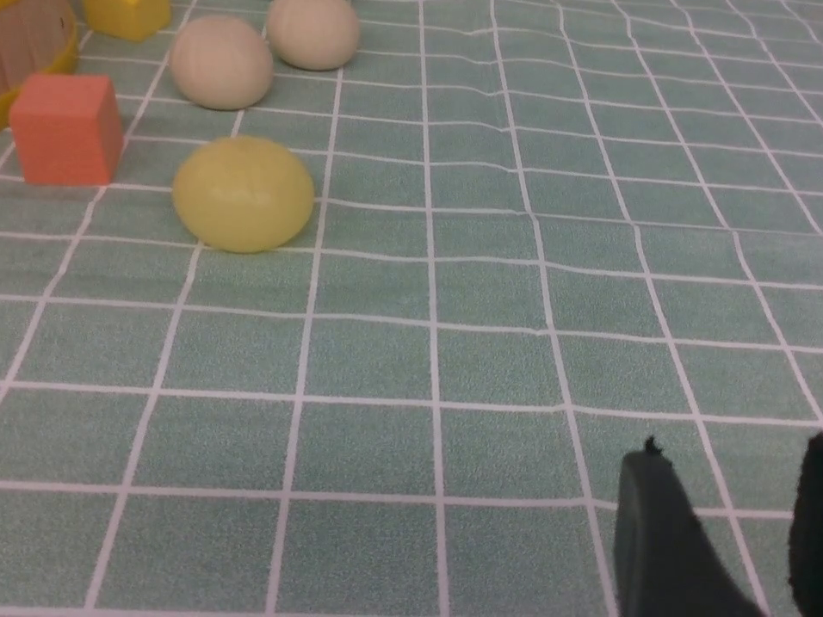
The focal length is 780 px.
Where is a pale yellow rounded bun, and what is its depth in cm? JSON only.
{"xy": [221, 58], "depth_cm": 39.2}
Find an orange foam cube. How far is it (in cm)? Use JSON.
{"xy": [64, 112], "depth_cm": 32.6}
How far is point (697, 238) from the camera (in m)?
0.36
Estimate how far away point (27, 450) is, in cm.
24.6
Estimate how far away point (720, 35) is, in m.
0.53
